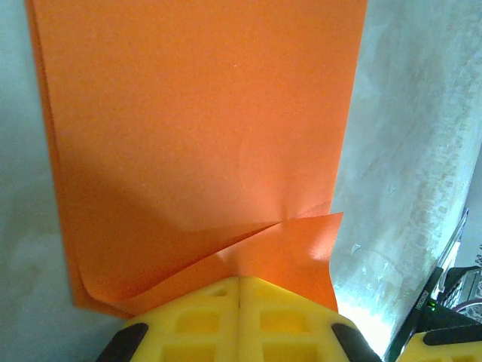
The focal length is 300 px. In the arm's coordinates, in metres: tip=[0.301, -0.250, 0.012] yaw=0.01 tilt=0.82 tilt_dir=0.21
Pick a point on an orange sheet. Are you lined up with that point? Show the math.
Orange sheet: at (196, 115)
Spot straight below the gripper: (235, 289)
Error right in the picture: about -0.013 m
Error up in the picture: about 0.056 m
Picture right, in the arm's axes = (cos(yaw), sin(yaw)) = (cos(0.01), sin(0.01)) = (1.000, 0.010)
Picture up, in the arm's axes = (-sin(yaw), cos(yaw)) = (-0.010, 1.000)
Move = error right * picture right + error up * picture up = -0.013 * (1.000, 0.010) + 0.056 * (-0.010, 1.000) = (-0.014, 0.056) m
New position = tip + move = (0.301, -0.250) + (-0.014, 0.056) = (0.287, -0.194) m
Length of the move = sqrt((-0.014)^2 + 0.056^2) = 0.058 m
Lined up (within 0.02 m)? 0.058 >= 0.02, so no
